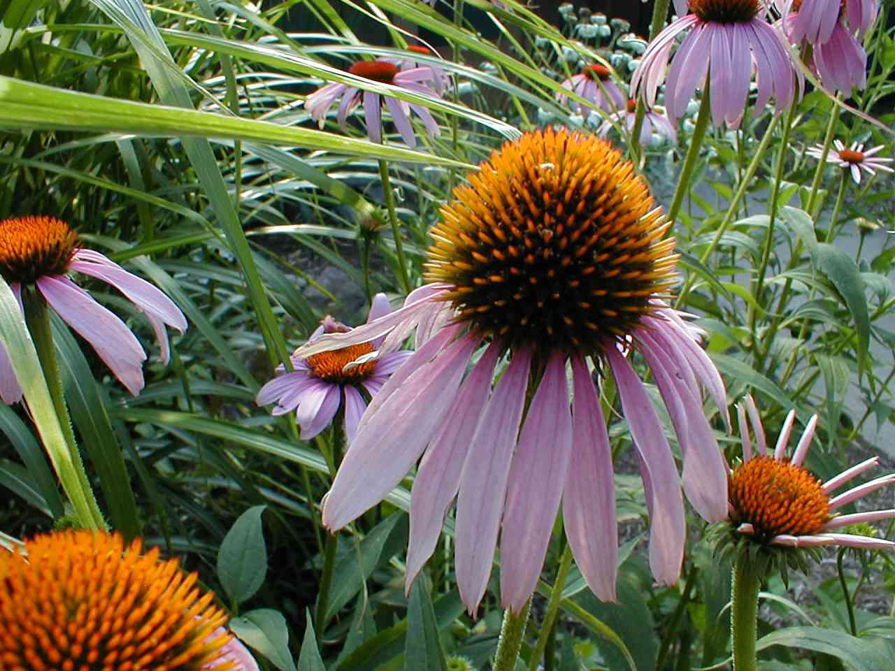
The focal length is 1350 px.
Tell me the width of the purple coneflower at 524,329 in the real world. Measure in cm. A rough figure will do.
7

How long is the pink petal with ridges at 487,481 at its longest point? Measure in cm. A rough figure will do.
4

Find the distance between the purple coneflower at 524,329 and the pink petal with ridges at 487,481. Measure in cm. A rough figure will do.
3

